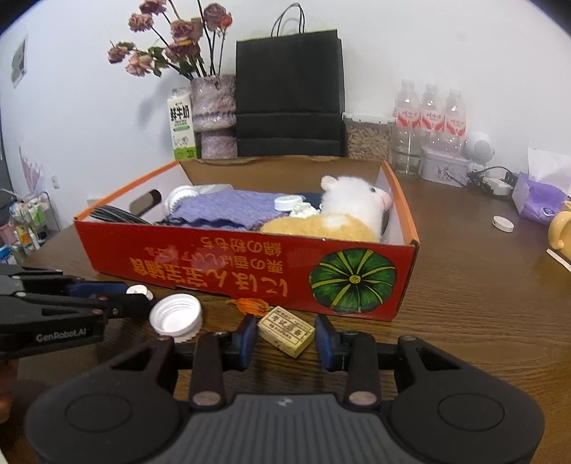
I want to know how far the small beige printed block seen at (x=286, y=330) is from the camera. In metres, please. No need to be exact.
0.16 metres
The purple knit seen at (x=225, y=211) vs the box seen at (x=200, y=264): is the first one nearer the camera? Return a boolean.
false
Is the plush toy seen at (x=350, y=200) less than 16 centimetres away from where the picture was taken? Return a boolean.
false
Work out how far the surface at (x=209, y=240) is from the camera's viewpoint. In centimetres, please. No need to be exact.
18 centimetres
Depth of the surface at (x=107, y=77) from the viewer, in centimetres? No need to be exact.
68 centimetres
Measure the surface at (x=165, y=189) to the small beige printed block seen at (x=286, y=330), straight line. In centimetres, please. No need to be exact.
31 centimetres
